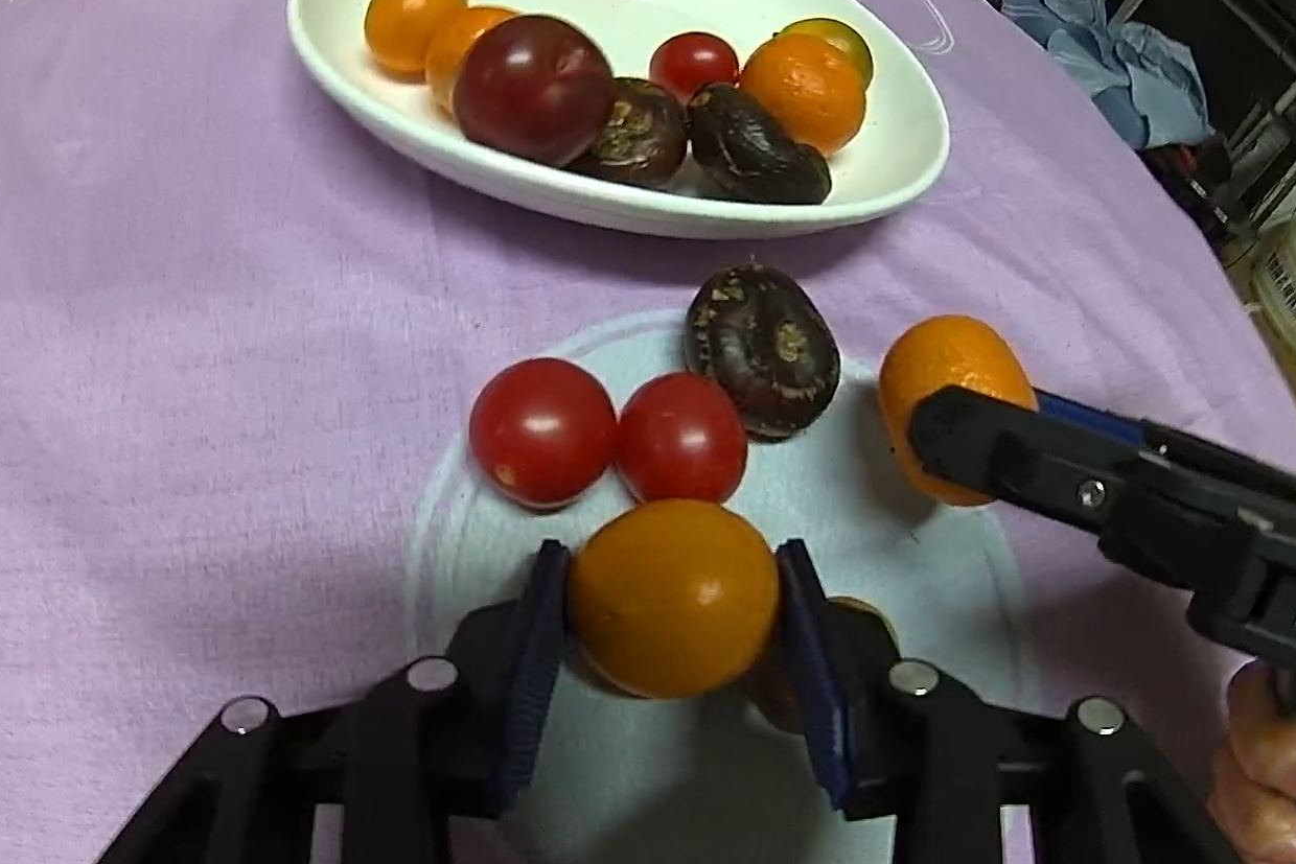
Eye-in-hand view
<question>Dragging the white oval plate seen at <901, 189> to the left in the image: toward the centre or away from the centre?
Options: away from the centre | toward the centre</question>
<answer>toward the centre</answer>
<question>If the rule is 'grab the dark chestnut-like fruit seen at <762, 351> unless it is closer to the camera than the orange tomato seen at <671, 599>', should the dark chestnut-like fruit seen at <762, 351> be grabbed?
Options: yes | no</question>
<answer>yes</answer>
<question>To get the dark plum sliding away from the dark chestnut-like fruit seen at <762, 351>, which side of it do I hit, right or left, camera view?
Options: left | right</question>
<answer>right</answer>
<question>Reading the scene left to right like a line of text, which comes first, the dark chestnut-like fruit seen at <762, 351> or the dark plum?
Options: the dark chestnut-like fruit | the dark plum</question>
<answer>the dark plum</answer>
